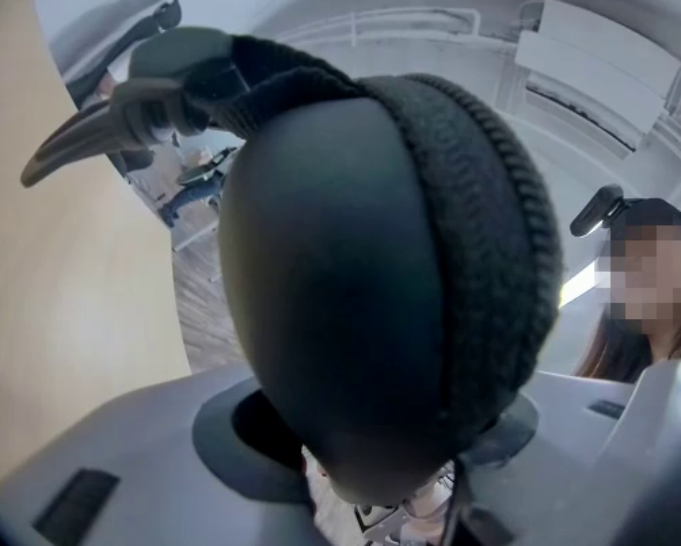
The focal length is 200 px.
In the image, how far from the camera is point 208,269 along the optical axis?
2.703m

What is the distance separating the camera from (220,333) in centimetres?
205.0

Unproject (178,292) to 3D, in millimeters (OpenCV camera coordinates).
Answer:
(-1527, 213, 1714)

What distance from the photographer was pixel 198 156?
11.445 ft

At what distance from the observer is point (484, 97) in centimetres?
125.5

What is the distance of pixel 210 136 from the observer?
3675 millimetres

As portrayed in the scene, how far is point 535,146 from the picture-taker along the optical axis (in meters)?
1.207

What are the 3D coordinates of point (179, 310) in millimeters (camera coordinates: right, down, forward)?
(-1407, 350, 1593)

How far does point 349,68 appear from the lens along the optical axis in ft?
8.870

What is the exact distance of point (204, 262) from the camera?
268.8 centimetres
